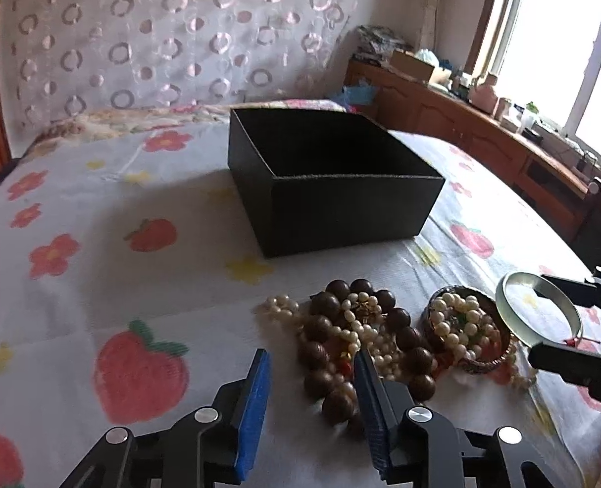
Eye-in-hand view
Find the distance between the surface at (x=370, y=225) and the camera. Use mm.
199

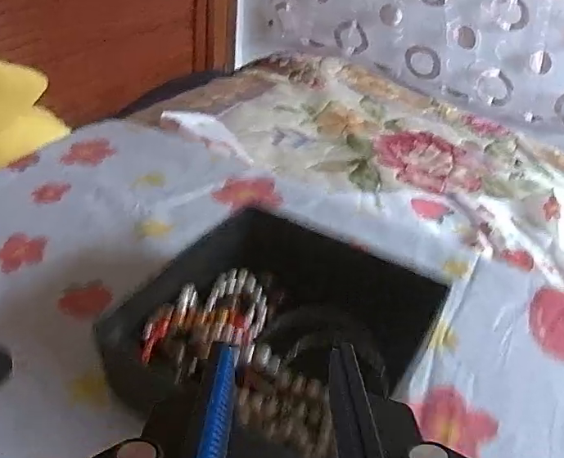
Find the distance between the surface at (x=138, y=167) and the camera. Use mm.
435

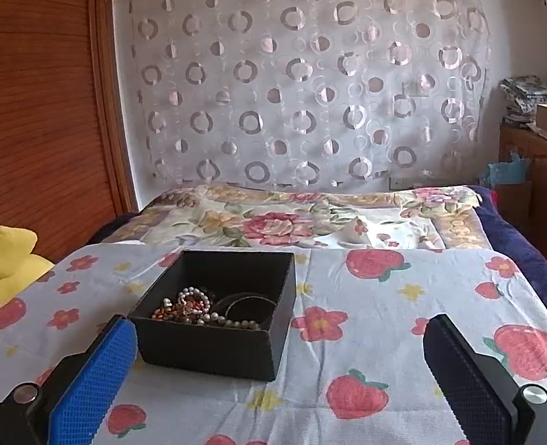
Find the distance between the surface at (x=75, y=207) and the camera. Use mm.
1145

